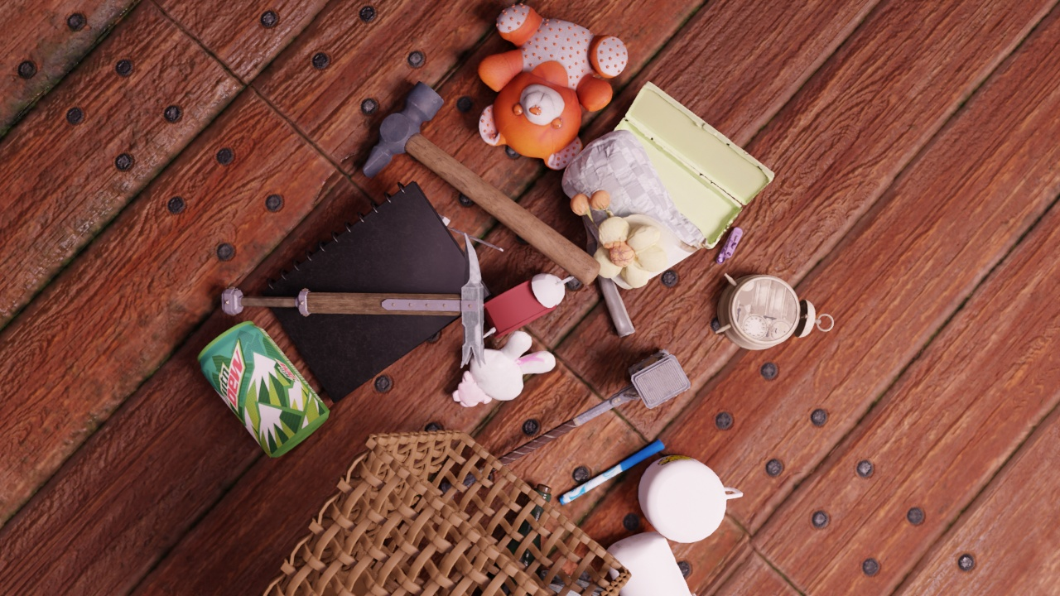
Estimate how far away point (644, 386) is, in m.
0.867
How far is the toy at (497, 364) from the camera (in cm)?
89.9
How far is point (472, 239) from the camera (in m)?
0.852
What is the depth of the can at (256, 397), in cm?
87.3
